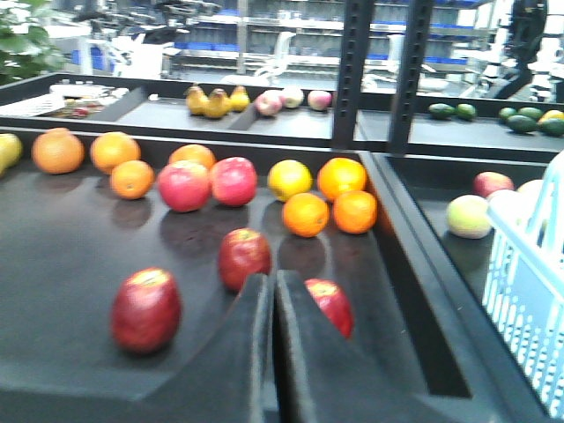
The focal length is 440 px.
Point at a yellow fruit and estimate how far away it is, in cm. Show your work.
Position in the image: (291, 178)
Edge pixels: (268, 187), (309, 169)
Size in pixels = sqrt((309 - 268)^2 + (187 - 169)^2) = 45 px
Actual size ≈ 8.6 cm
Distance = focal length * actual size / size in pixels = 440 * 8.6 / 45 = 84.1 cm
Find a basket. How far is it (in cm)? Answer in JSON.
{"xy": [523, 294], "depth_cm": 44.8}
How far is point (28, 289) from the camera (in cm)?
55.5
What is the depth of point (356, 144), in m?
1.077
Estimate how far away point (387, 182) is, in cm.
82.8
